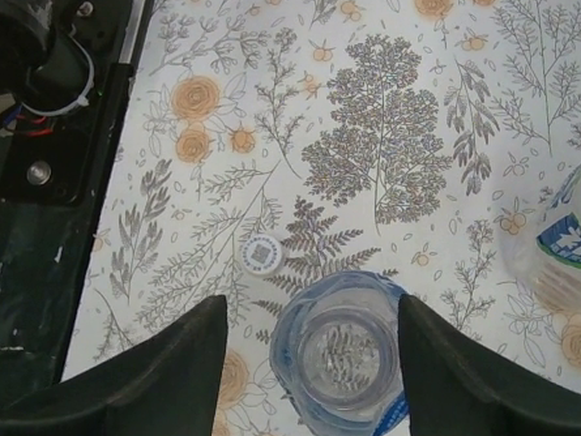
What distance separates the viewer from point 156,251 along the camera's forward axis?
0.381 meters

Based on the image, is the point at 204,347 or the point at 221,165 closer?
the point at 204,347

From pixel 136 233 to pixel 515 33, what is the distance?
32.4 cm

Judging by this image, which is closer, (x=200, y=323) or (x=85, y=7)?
(x=200, y=323)

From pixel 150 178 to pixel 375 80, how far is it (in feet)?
0.615

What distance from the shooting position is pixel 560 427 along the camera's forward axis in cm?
4.8

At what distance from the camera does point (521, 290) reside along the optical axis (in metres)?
0.331

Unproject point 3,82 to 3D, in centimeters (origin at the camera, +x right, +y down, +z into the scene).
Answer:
(-19.9, -9.4, 36.8)

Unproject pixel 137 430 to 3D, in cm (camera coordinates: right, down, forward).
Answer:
(-2.3, 3.2, 7.7)

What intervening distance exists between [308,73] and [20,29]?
197 mm

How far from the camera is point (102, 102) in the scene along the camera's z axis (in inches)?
16.77

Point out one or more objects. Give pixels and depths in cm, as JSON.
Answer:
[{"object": "white cap", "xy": [257, 253], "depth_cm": 35.2}]

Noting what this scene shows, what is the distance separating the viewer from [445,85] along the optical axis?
1.258 ft

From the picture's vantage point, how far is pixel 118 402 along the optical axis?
0.073 m

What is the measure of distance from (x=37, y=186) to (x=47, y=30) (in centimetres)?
12.5

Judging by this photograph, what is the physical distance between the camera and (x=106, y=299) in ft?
1.233

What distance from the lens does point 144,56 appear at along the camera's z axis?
0.435 m

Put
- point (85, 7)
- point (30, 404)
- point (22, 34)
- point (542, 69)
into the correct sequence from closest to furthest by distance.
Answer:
point (30, 404) → point (22, 34) → point (542, 69) → point (85, 7)
